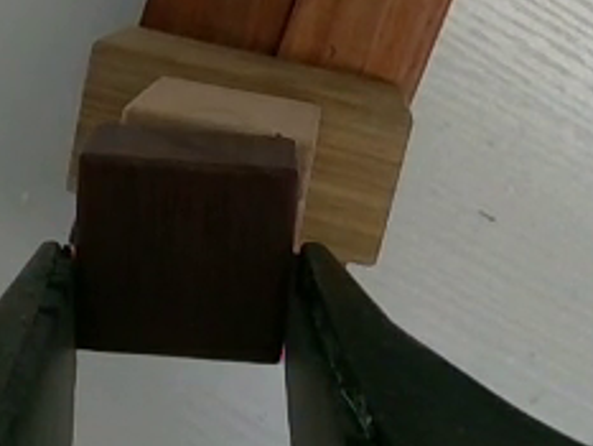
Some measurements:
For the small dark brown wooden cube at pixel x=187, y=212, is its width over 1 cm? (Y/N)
Y
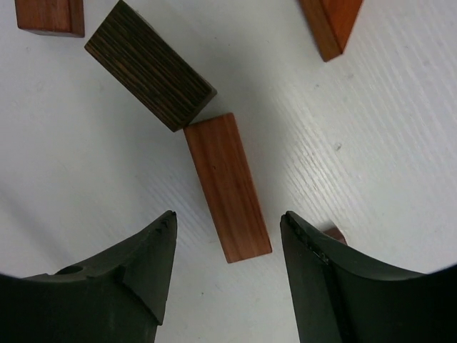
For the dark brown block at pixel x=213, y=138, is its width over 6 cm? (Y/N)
N
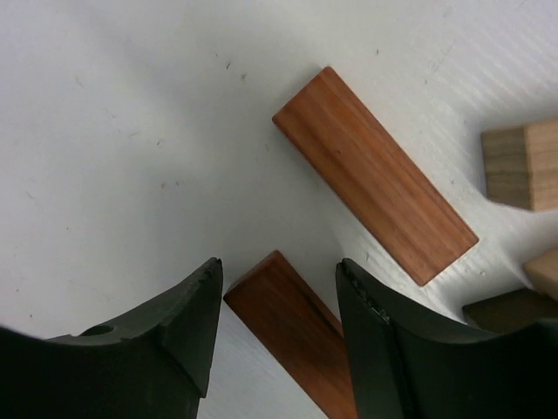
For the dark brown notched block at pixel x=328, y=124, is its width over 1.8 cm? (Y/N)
Y
